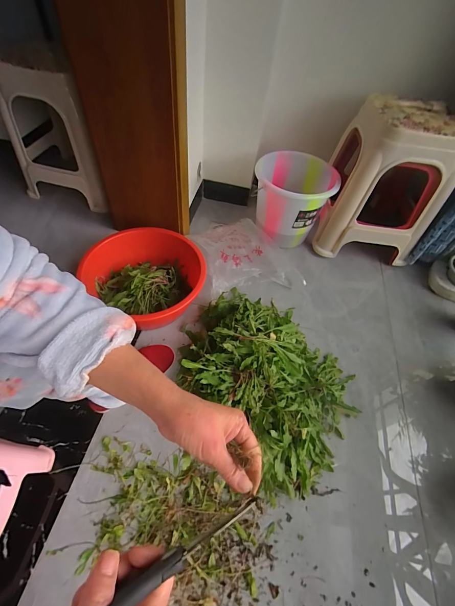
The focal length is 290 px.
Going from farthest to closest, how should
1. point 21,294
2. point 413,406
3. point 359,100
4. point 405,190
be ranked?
point 405,190 → point 359,100 → point 413,406 → point 21,294

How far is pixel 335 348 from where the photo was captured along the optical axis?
0.91 metres

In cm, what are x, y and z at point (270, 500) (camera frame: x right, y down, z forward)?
(9.7, 44.5, 64.1)

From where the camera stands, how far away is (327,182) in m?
1.05

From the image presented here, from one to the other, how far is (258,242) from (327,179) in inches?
13.29

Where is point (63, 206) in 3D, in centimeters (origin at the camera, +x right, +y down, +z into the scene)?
(-67.6, -39.8, 117.7)

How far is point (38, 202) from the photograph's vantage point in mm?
1181

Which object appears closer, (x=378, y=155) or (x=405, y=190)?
(x=378, y=155)

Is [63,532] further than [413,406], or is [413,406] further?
[413,406]

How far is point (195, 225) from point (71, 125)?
0.54 metres

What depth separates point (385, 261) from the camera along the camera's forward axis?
1.13 meters

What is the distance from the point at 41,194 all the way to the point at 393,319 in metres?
1.45

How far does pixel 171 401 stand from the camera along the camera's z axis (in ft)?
0.94

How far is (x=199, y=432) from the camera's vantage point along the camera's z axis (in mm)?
276

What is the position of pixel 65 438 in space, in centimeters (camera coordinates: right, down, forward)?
(-39.3, 33.0, 69.3)

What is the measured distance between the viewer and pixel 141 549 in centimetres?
24.0

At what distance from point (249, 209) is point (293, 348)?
0.72m

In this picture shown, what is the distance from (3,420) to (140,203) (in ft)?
2.58

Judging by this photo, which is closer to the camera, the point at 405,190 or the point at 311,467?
the point at 311,467

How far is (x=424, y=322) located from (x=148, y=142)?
1095 millimetres

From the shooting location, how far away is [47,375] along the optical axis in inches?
11.44

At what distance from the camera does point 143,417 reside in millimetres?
732

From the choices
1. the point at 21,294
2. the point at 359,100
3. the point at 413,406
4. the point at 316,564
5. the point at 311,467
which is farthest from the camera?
the point at 359,100
